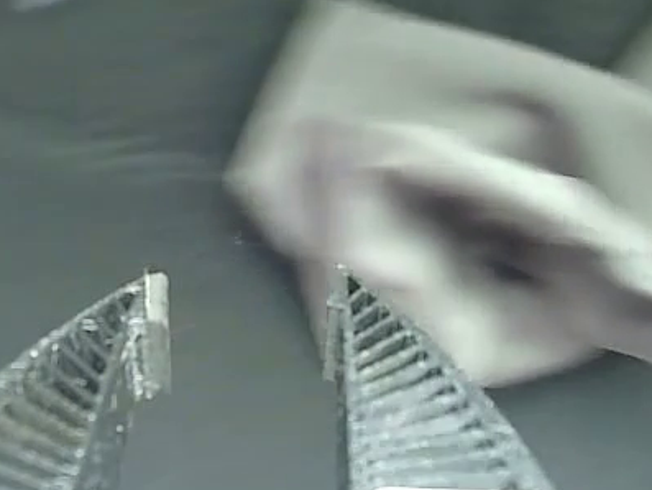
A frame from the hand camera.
Input: Find the distance between the grey shirt near (511,212) and the camera. (Unit: m) Answer in a sentence.
Output: The distance between the camera and the grey shirt near (511,212) comes out to 0.280 m.
Input: How far into the scene is the surface at (25,145), counting from the camera, in m? Answer in a sentence.
Output: The image puts the surface at (25,145) at a depth of 0.284 m.
Input: If I'm looking through this camera, how far away is the surface at (547,224), in m? Answer in a sentence.
Output: The z-distance from the camera to the surface at (547,224) is 0.279 m.
Input: In the actual world, the surface at (460,457) is how far from the grey shirt near (511,212), in m? Answer in a sentence.
Output: In the real scene, the surface at (460,457) and the grey shirt near (511,212) are separated by 0.197 m, point to point.
Input: Tell me the distance between the surface at (101,360) and the surface at (623,461). (Unit: m) Answer in a sentence.
Output: From the surface at (101,360) to the surface at (623,461) it is 0.252 m.
Input: Taking depth into account, what's the distance between the surface at (25,145) and the surface at (56,97), in m? Answer in a sentence.
Output: A straight line from the surface at (25,145) to the surface at (56,97) would be 0.023 m long.
Input: Estimate the true distance between the surface at (547,224) and the surface at (194,203). (Unit: m) Answer in a sentence.
Output: A straight line from the surface at (547,224) to the surface at (194,203) would be 0.130 m long.
Input: Tell which is farther away: the surface at (101,360) or the surface at (194,203). Answer in a sentence.
Output: As for the surface at (101,360) and the surface at (194,203), the farther away is the surface at (194,203).
